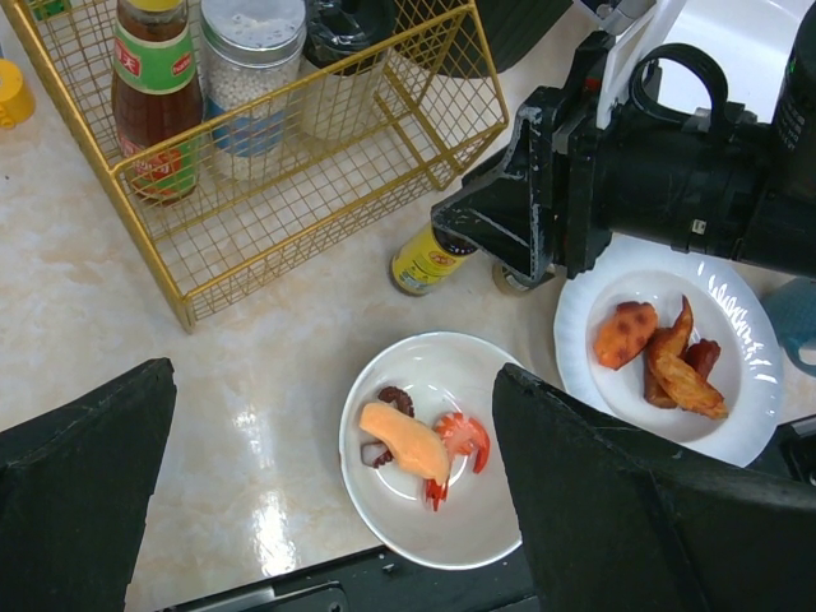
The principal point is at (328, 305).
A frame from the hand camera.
Query: Give me the position of the yellow-labelled bottle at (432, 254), taking the gripper's closed fingertip point as the reference, in cm along the camera axes (x right, y down, z forward).
Result: (7.5, -5.6, 24.3)
Query: If the gripper had to move its fingertip point to the silver-lidded jar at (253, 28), what x, y, z displacement in cm along the camera axes (x right, y down, z forward) would that be?
Result: (-3.9, -16.3, 13.5)
